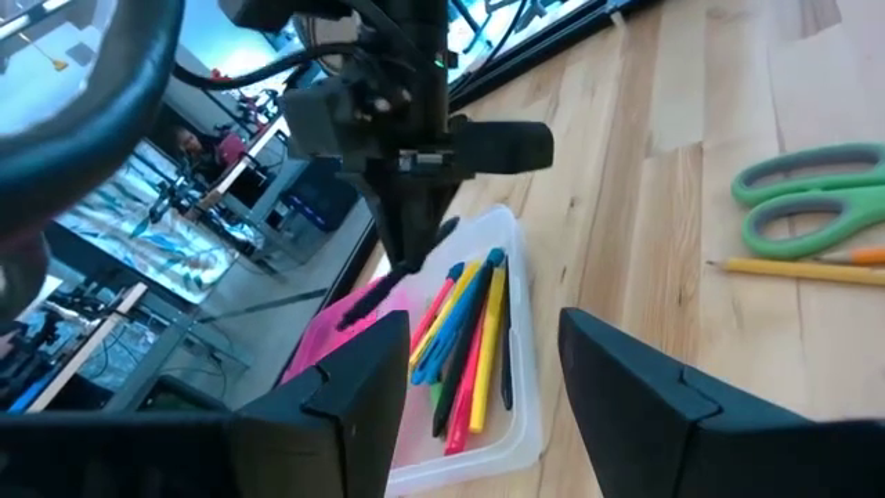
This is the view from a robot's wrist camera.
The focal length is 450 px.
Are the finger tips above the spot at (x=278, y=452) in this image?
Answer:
yes
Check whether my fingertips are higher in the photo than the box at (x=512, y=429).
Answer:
yes
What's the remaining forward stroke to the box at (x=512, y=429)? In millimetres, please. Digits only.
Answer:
103
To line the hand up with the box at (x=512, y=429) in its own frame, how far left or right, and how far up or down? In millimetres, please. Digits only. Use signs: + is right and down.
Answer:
(26, 121)
